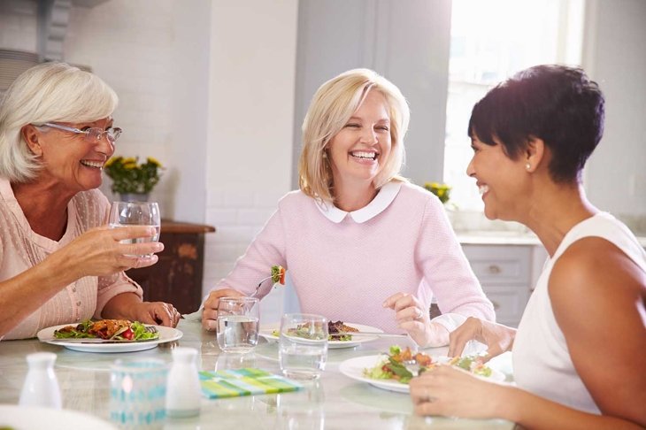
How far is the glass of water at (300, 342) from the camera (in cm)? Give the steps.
Opposite edges: (303, 313), (303, 378)
Physical size ~ 13.1 cm
Size in pixels = 378 - 313 = 65 px
Focal length ~ 830 px
Distance = focal length * physical size / size in pixels = 830 * 13.1 / 65 = 167.3 cm
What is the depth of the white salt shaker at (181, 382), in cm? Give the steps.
Opposite edges: (183, 347), (183, 417)
Physical size ~ 11.7 cm
Size in pixels = 417 - 347 = 70 px
Distance = focal length * physical size / size in pixels = 830 * 11.7 / 70 = 138.7 cm
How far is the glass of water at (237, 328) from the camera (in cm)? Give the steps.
Opposite edges: (237, 297), (237, 353)
Physical size ~ 12.9 cm
Size in pixels = 353 - 297 = 56 px
Distance = focal length * physical size / size in pixels = 830 * 12.9 / 56 = 191.2 cm
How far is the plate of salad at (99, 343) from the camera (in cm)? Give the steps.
Opposite edges: (36, 336), (181, 338)
Physical size ~ 33.4 cm
Size in pixels = sqrt((181 - 36)**2 + (338 - 336)**2) = 145 px
Distance = focal length * physical size / size in pixels = 830 * 33.4 / 145 = 191.2 cm
